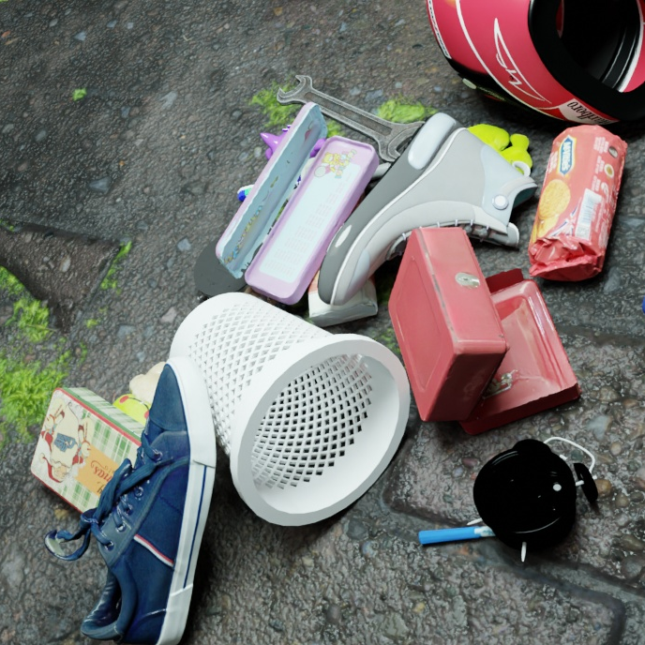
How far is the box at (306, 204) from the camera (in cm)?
96.6
